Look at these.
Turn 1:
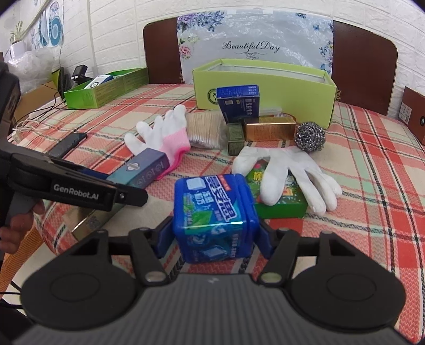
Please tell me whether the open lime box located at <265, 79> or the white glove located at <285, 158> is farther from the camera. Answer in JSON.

{"value": "open lime box"}

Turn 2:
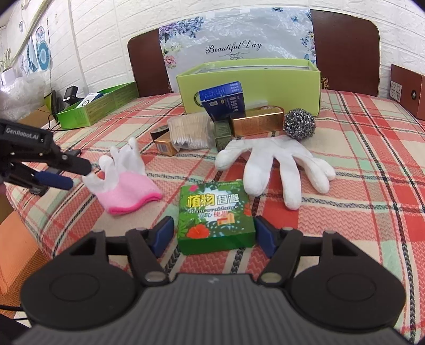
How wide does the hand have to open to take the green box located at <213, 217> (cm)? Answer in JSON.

{"value_cm": 5.2}

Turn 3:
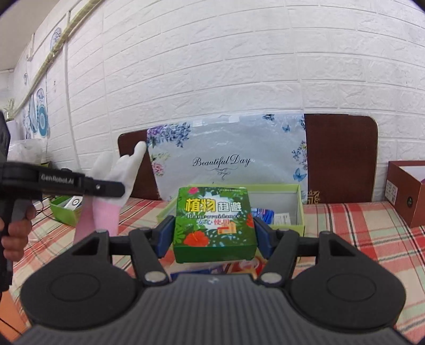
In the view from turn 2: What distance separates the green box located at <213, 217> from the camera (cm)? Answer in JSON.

{"value_cm": 13.5}

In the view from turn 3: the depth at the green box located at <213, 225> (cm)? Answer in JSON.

{"value_cm": 12.4}

